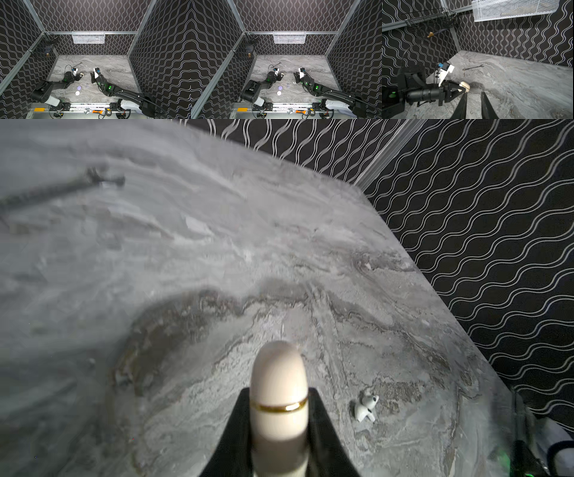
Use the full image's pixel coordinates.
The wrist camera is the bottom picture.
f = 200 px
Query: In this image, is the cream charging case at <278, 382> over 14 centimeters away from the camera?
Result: no
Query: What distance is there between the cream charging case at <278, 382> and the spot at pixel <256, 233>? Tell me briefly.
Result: It's about 25.9 centimeters.
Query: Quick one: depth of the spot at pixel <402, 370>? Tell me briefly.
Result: 32.1 centimeters or so.
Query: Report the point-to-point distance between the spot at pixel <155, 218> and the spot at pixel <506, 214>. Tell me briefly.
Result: About 78.1 centimeters apart.
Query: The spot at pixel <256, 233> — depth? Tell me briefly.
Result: That's 30.2 centimeters.
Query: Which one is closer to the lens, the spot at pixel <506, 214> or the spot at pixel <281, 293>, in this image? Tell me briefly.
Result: Looks like the spot at pixel <281, 293>.
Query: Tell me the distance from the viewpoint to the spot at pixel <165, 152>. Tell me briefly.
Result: It's roughly 28.6 centimeters from the lens.
